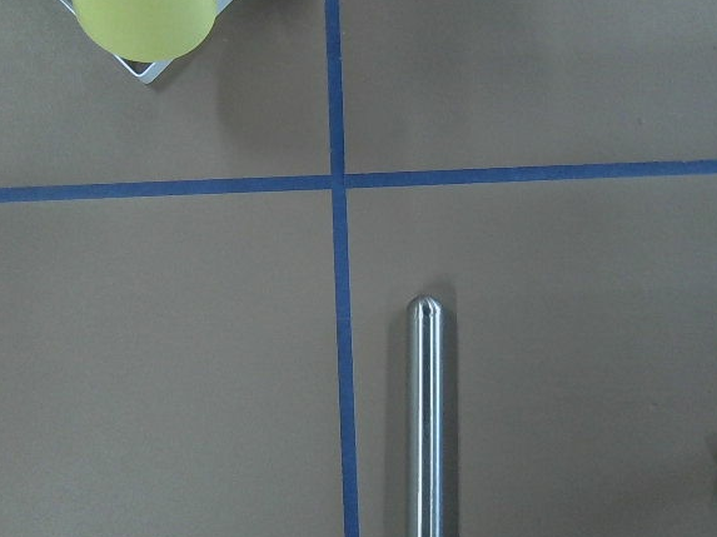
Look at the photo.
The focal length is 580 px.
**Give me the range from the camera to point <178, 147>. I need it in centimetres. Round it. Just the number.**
39

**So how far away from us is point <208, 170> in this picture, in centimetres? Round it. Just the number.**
39

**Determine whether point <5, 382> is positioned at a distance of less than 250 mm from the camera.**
no

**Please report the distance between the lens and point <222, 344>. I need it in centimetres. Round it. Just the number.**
39

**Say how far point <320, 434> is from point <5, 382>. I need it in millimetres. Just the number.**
217

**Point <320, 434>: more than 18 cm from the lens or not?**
yes

